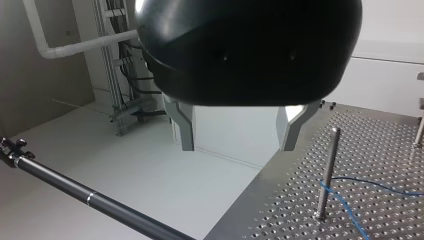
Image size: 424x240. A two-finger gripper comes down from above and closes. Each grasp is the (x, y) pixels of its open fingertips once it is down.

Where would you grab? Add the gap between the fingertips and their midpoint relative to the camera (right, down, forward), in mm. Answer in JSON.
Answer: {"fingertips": [[314, 145], [351, 150]], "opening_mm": 48, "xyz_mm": [162, 25, 420]}

